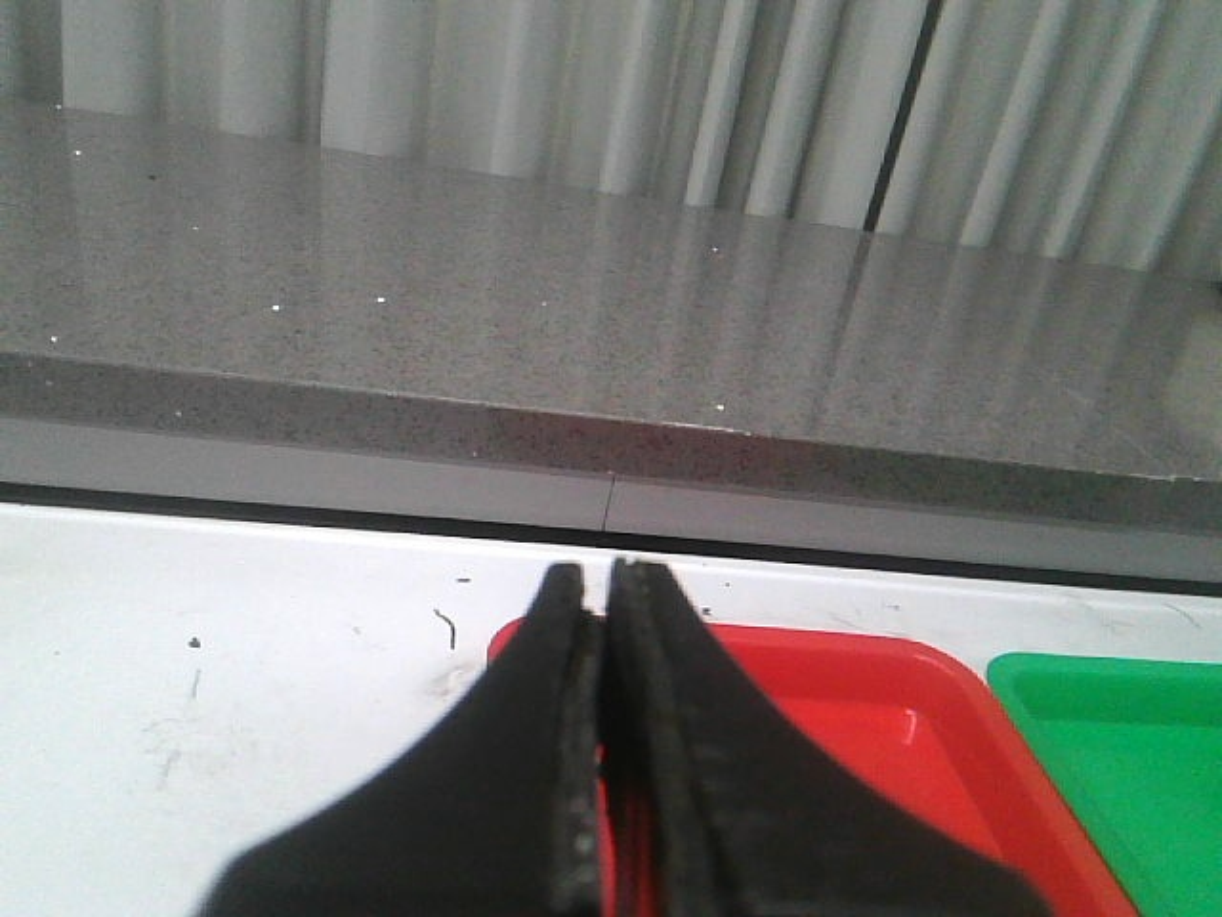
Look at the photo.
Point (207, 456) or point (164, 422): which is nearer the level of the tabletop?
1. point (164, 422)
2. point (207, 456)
2. point (207, 456)
